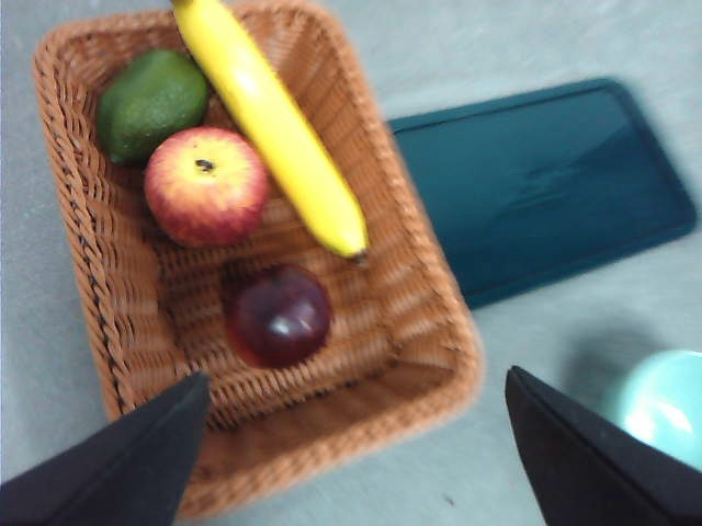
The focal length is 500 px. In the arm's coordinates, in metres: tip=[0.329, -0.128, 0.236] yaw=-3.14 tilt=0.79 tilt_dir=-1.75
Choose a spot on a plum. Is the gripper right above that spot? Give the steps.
Plum: pixel (280, 316)
Spot straight below the gripper: (312, 435)
Error right in the picture ≈ -0.020 m
Error up in the picture ≈ 0.057 m
Picture right, in the arm's axes = (cos(yaw), sin(yaw)) = (cos(-3.14), sin(-3.14)) = (-1.000, -0.002)
Picture up, in the arm's axes = (-sin(yaw), cos(yaw)) = (0.002, -1.000)
Move = error right · picture right + error up · picture up = -0.020 · (-1.000, -0.002) + 0.057 · (0.002, -1.000) = (0.020, -0.057) m
Goal = tip + move = (0.329, -0.128) + (0.020, -0.057) = (0.349, -0.185) m
Length of the move = √(0.020² + (-0.057)²) = 0.060 m
Lined up (within 0.02 m)? 0.060 ≥ 0.02, so no
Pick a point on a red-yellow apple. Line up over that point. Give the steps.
Red-yellow apple: pixel (206, 184)
Spot straight below the gripper: (312, 435)
Error right in the picture ≈ -0.064 m
Error up in the picture ≈ 0.126 m
Picture right, in the arm's axes = (cos(yaw), sin(yaw)) = (cos(-3.14), sin(-3.14)) = (-1.000, -0.002)
Picture up, in the arm's axes = (-sin(yaw), cos(yaw)) = (0.002, -1.000)
Move = error right · picture right + error up · picture up = -0.064 · (-1.000, -0.002) + 0.126 · (0.002, -1.000) = (0.064, -0.126) m
Goal = tip + move = (0.329, -0.128) + (0.064, -0.126) = (0.393, -0.254) m
Length of the move = √(0.064² + (-0.126)²) = 0.141 m
Lined up before the move (within 0.02 m)? 0.141 ≥ 0.02, so no
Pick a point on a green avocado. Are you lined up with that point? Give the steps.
Green avocado: pixel (149, 101)
Spot straight below the gripper: (312, 435)
Error right in the picture ≈ -0.103 m
Error up in the picture ≈ 0.183 m
Picture right, in the arm's axes = (cos(yaw), sin(yaw)) = (cos(-3.14), sin(-3.14)) = (-1.000, -0.002)
Picture up, in the arm's axes = (-sin(yaw), cos(yaw)) = (0.002, -1.000)
Move = error right · picture right + error up · picture up = -0.103 · (-1.000, -0.002) + 0.183 · (0.002, -1.000) = (0.103, -0.183) m
Goal = tip + move = (0.329, -0.128) + (0.103, -0.183) = (0.432, -0.311) m
Length of the move = √(0.103² + (-0.183)²) = 0.210 m
Lined up (within 0.02 m)? 0.210 ≥ 0.02, so no
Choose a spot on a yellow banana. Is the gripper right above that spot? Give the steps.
Yellow banana: pixel (275, 122)
Spot straight below the gripper: (312, 435)
Error right in the picture ≈ -0.030 m
Error up in the picture ≈ 0.185 m
Picture right, in the arm's axes = (cos(yaw), sin(yaw)) = (cos(-3.14), sin(-3.14)) = (-1.000, -0.002)
Picture up, in the arm's axes = (-sin(yaw), cos(yaw)) = (0.002, -1.000)
Move = error right · picture right + error up · picture up = -0.030 · (-1.000, -0.002) + 0.185 · (0.002, -1.000) = (0.030, -0.185) m
Goal = tip + move = (0.329, -0.128) + (0.030, -0.185) = (0.359, -0.313) m
Length of the move = √(0.030² + (-0.185)²) = 0.187 m
Lined up (within 0.02 m)? 0.187 ≥ 0.02, so no
